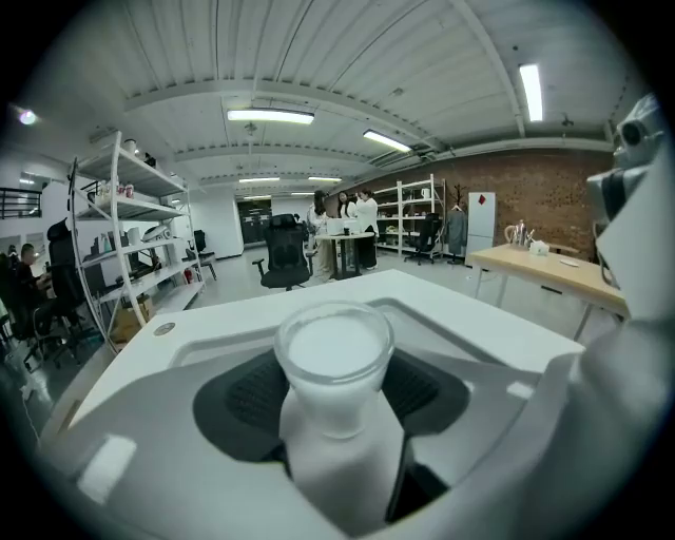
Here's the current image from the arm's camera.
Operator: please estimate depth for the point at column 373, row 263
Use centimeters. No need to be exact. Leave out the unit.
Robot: 273
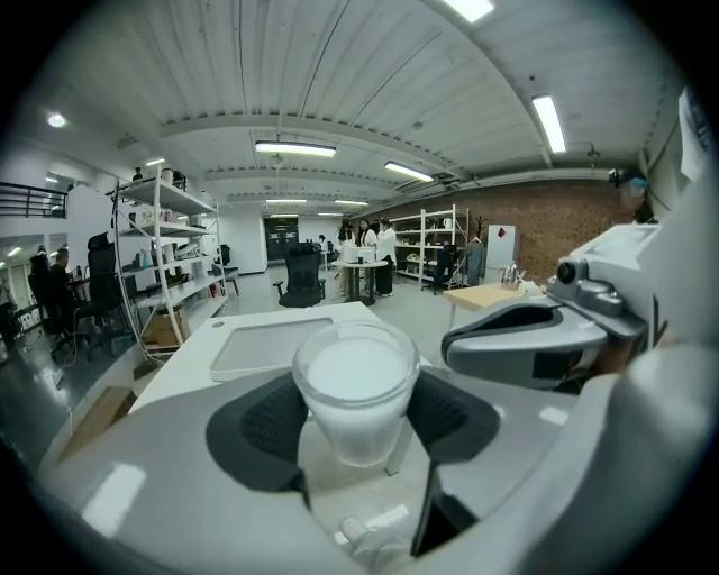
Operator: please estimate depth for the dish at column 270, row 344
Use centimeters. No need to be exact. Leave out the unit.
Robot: 42
